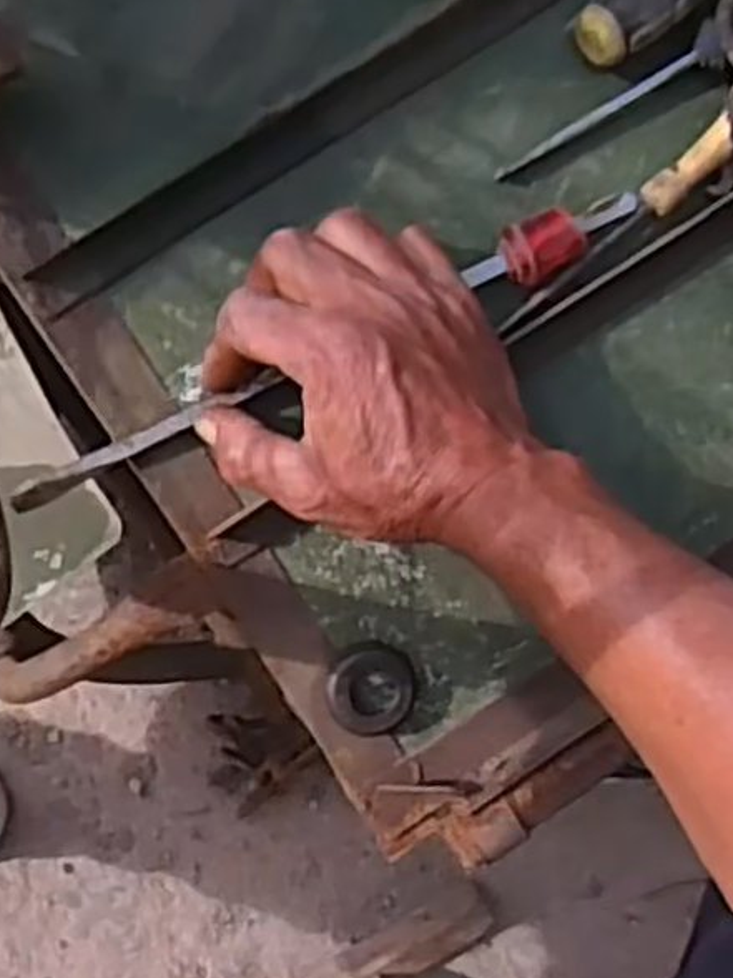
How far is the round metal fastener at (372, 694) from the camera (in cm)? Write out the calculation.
Edges: (373, 640), (373, 737)
Real span ≈ 4.2 cm
Span in pixels = 737 - 640 = 97 px
Focal length ≈ 1150 px
Distance = focal length · real span / span in pixels = 1150 · 4.2 / 97 = 49.8 cm
